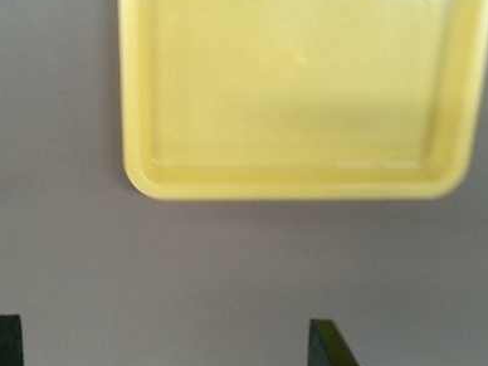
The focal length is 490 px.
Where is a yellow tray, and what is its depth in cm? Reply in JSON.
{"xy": [306, 38], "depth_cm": 46.0}
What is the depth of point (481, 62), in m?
0.449
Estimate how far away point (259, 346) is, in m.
0.552
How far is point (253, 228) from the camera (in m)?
0.511
